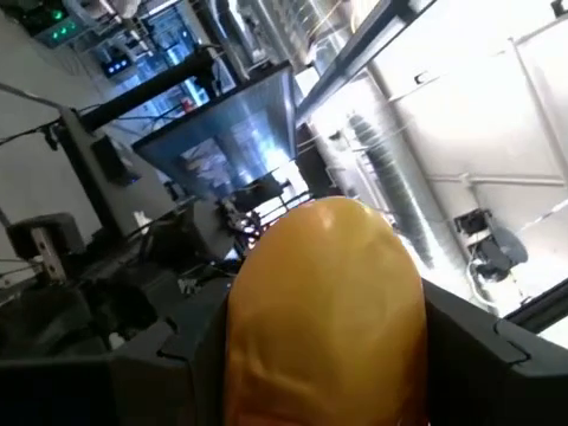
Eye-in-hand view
Depth of the spot at column 529, row 275 from the viewer?
~3.39 meters
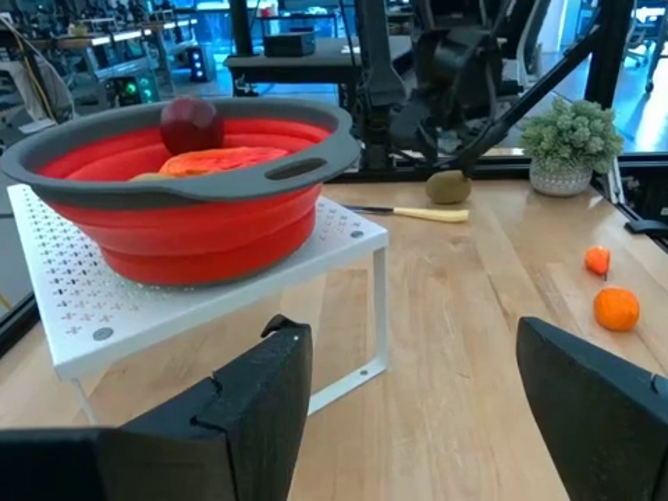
Depth of the spot at column 642, row 324 from the viewer?
~0.41 meters
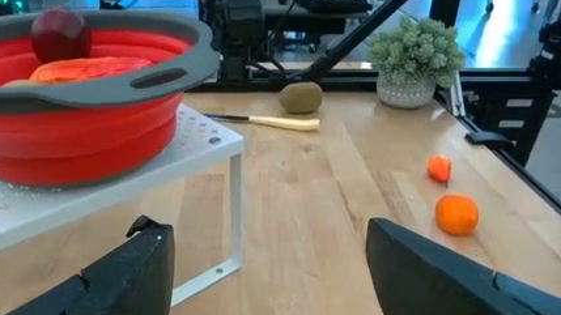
Depth of the spot at column 67, row 171 from the viewer?
~0.24 meters
